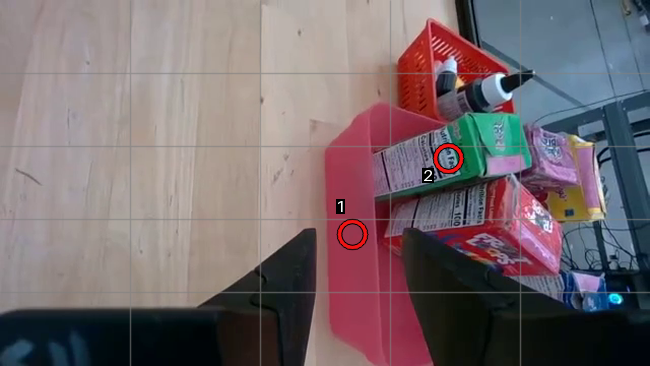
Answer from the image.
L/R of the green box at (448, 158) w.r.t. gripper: right
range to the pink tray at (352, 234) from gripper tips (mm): 130
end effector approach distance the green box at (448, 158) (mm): 115
